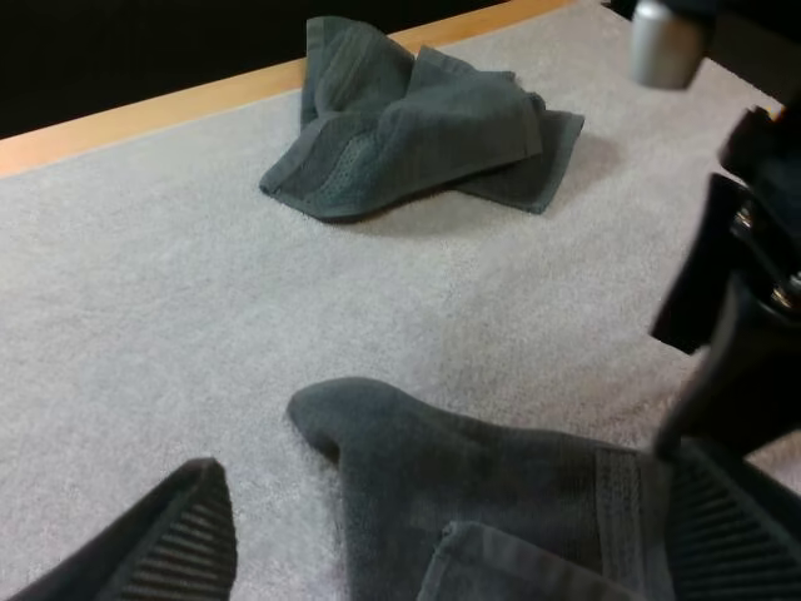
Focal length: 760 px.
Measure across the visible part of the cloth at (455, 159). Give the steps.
Physical span ≈ 24.3 cm
Edges: (302, 107), (553, 192)
Span in pixels = sqrt((553 - 302)^2 + (192 - 107)^2) = 265 px
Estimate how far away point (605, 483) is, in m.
0.440
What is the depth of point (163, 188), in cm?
63.0
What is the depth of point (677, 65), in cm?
23.2
